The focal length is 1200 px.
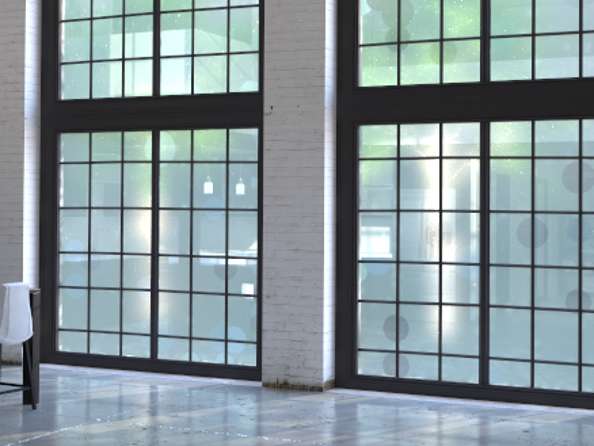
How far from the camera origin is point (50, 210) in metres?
11.3

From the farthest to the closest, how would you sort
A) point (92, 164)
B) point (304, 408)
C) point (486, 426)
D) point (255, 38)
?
point (92, 164), point (255, 38), point (304, 408), point (486, 426)

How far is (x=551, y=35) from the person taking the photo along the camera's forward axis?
951 cm

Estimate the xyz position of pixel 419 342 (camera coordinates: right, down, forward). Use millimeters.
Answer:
(986, 967, 9952)

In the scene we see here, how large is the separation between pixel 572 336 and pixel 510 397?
0.68 meters

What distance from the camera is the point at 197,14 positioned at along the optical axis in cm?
1073

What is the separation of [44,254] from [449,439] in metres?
4.89

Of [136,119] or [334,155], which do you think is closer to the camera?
[334,155]

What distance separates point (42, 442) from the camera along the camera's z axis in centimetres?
754

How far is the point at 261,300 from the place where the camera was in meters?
10.4

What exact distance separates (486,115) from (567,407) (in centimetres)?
233

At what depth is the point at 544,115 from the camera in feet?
31.1

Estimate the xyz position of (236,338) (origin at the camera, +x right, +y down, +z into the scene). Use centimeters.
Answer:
(-54, 101, 1060)

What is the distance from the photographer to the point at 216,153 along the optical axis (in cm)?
1067

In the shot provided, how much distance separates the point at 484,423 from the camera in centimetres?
863

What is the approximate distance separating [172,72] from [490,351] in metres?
3.72

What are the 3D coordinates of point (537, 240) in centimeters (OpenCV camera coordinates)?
(186, 13, 957)

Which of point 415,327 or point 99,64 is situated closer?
point 415,327

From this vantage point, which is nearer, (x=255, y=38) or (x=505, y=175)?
(x=505, y=175)

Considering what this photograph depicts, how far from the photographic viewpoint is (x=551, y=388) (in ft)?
31.3

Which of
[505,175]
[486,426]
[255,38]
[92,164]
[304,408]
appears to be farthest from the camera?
[92,164]

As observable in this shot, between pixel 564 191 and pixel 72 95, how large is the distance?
15.2ft

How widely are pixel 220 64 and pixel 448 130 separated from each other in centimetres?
216
